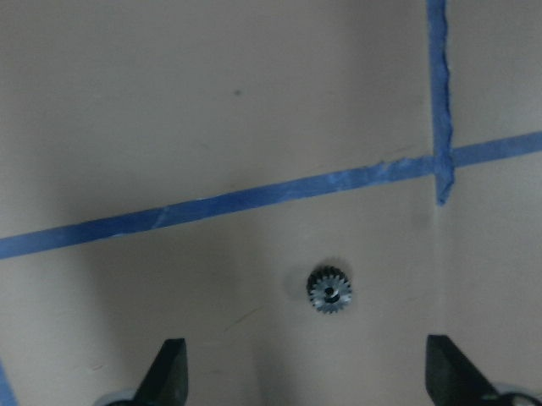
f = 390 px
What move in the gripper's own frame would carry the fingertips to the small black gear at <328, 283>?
right by 1.5cm, up by 1.5cm and forward by 3.5cm
